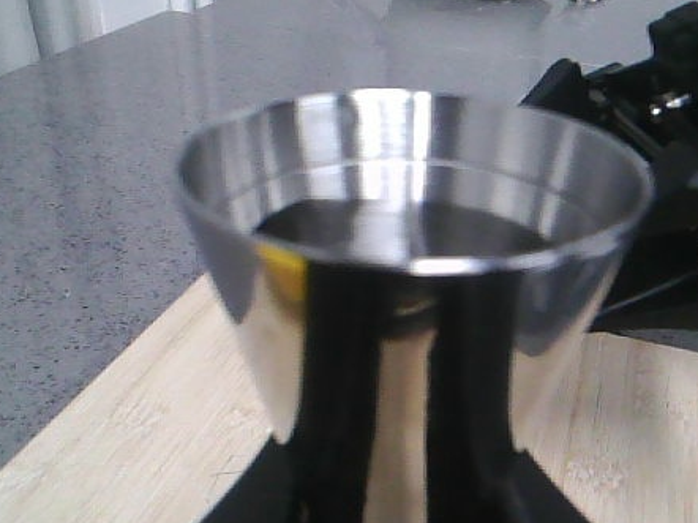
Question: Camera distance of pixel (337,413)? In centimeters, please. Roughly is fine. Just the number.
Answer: 7

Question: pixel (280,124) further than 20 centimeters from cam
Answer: No

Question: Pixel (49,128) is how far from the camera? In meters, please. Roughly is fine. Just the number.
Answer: 0.56

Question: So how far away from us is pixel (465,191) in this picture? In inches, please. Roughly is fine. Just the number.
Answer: 4

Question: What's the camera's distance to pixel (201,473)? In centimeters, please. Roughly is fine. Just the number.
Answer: 26

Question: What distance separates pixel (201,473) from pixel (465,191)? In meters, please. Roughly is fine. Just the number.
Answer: 0.20

